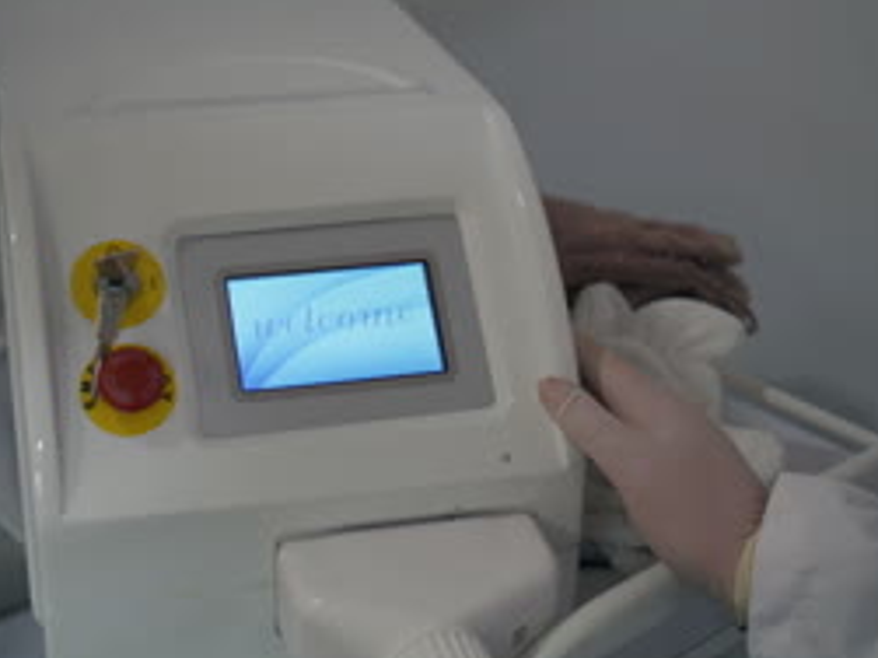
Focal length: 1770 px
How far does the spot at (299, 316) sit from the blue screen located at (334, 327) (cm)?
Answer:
The distance is about 1.9 cm.
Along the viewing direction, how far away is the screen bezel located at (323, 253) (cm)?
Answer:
93.0 cm, roughly.
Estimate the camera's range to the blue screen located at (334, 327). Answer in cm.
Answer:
It's roughly 91.9 cm from the lens.
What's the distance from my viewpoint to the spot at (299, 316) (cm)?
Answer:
About 92.0 cm.
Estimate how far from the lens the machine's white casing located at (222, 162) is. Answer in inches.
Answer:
Around 36.7 in.
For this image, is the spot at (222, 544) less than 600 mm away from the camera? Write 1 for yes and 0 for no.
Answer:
0
